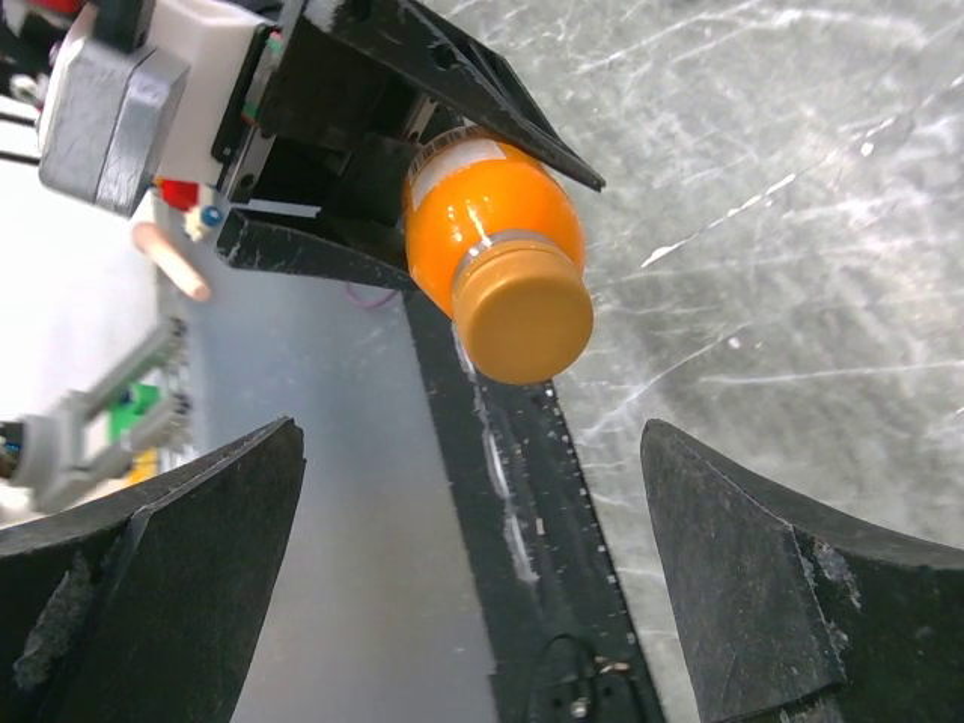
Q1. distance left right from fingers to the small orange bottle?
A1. right 0.2 inches

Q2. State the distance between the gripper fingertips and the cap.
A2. 1.5 inches

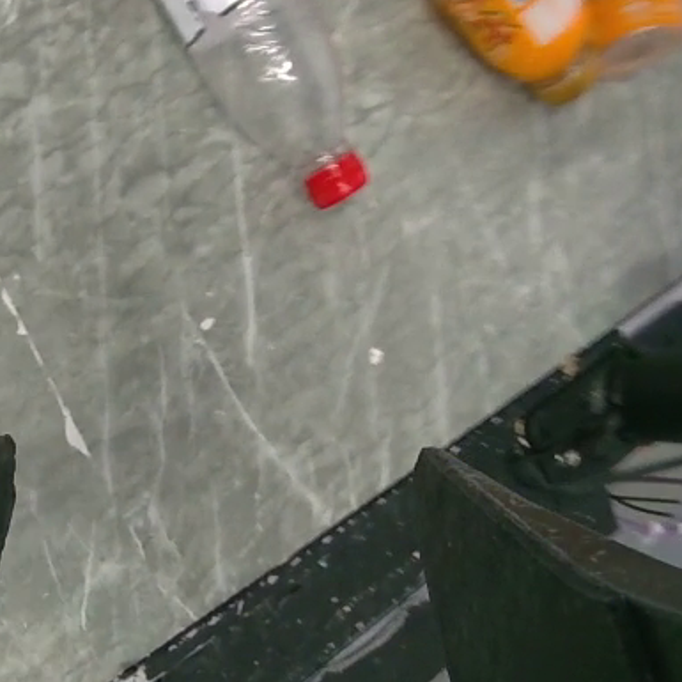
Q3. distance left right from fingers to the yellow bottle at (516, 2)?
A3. right 6.0 inches

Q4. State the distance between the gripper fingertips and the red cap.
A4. 9.1 inches

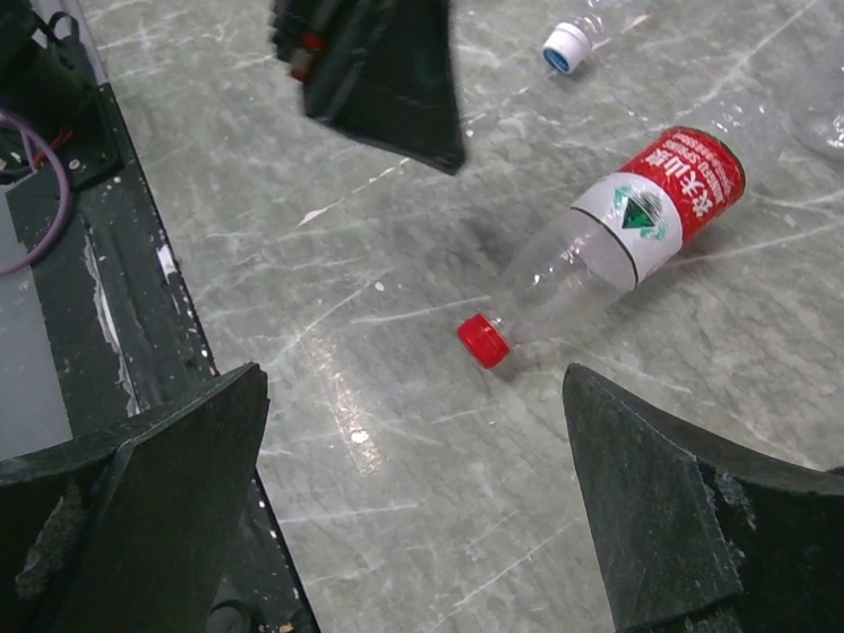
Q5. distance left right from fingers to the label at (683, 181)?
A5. right 5.8 inches

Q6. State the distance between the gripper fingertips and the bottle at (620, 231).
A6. 7.5 inches

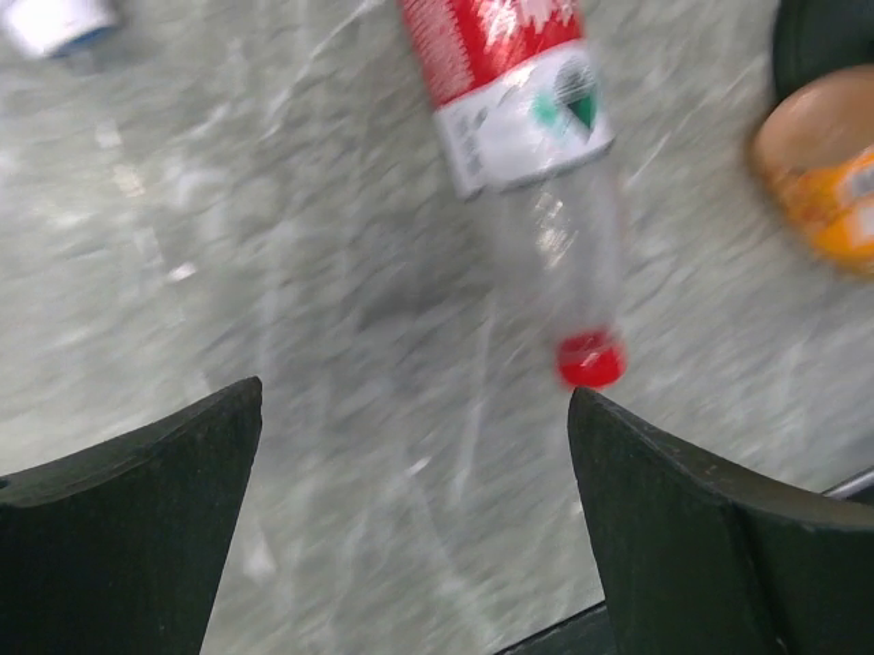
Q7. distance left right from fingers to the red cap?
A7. right 2.9 inches

